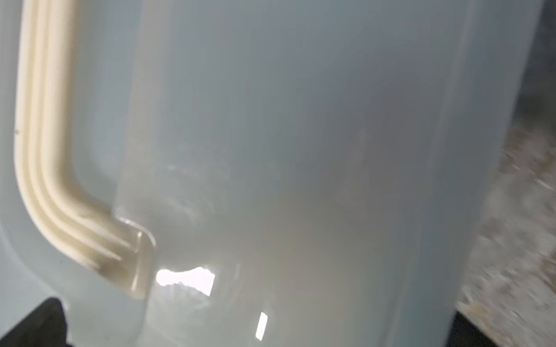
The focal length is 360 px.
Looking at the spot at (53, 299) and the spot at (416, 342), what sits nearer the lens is the spot at (53, 299).
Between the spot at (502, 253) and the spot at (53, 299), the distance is 0.182 m.
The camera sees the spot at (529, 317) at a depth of 0.181 m.
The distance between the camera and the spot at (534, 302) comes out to 0.179 m.
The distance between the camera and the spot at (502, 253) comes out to 0.179 m.
